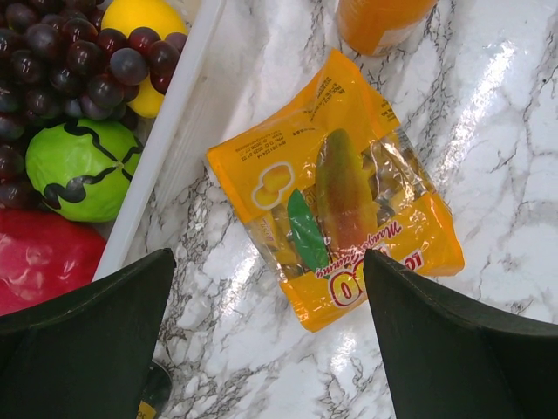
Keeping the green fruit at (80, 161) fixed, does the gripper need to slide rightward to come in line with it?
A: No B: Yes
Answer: A
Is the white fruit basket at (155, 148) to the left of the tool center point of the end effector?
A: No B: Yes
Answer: B
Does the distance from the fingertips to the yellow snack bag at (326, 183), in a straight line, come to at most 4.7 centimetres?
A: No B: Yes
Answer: A
